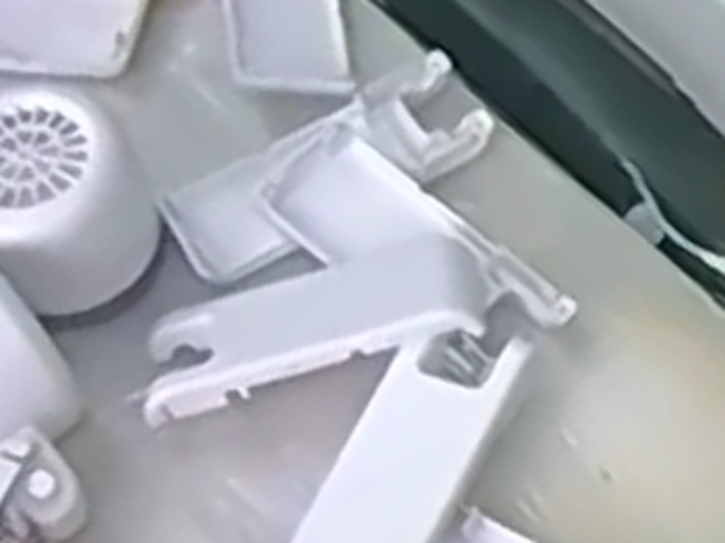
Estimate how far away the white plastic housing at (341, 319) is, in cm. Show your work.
Opposite edges: (146, 393), (497, 292)
Physical span ≈ 11.0 cm
Span in pixels = √((497 - 146)² + (393 - 292)²) = 365 px
Focal length ≈ 1630 px
Depth = focal length × physical span / span in pixels = 1630 × 11.0 / 365 = 49.1 cm
